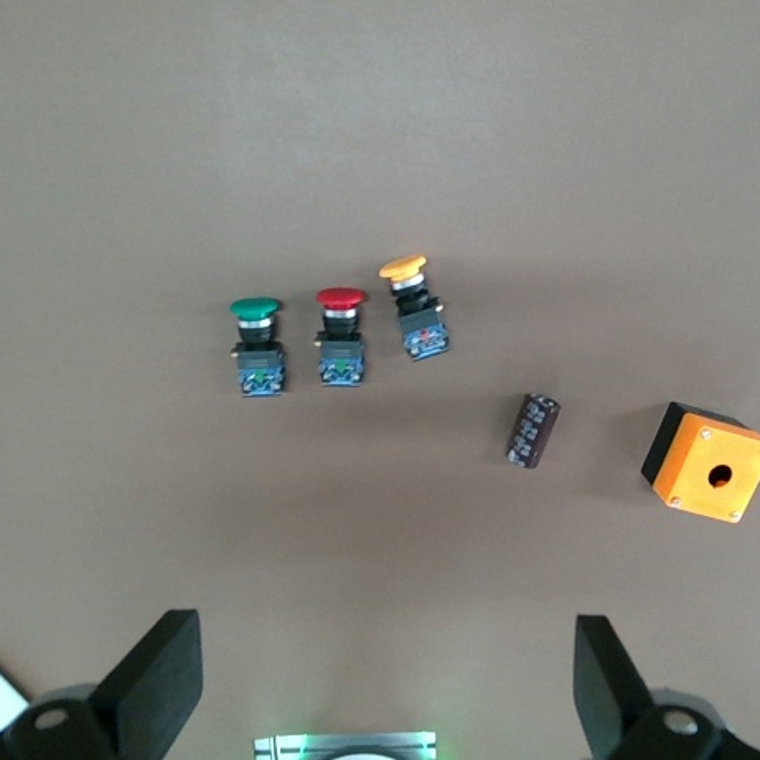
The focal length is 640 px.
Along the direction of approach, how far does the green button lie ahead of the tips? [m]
0.358
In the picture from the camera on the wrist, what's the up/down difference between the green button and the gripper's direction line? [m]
up by 0.090
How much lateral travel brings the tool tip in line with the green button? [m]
left by 0.130
